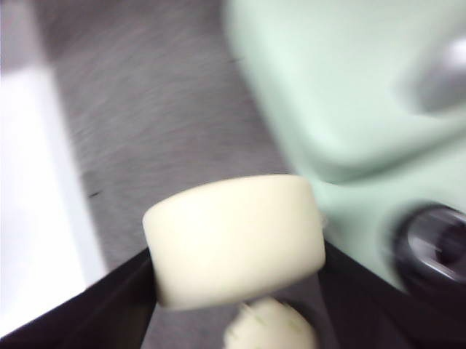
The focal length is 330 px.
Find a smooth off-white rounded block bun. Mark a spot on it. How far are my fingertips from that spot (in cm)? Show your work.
Where the fingertips would meet: pixel (241, 252), depth ~ 12.3 cm
Smooth off-white rounded block bun: pixel (231, 240), depth ~ 8.8 cm
Forward = object depth - fingertip depth = 8.8 - 12.3 = -3.5 cm
Right of the fingertips ~ -0.3 cm
Down from the fingertips ~ -1.2 cm
Straight-line distance = sqrt(forward**2 + right**2 + down**2) = sqrt((-3.5)**2 + (-0.3)**2 + (-1.2)**2) = 3.7 cm
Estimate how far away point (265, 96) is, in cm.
19.7
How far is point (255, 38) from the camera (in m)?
0.18
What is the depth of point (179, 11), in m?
0.30
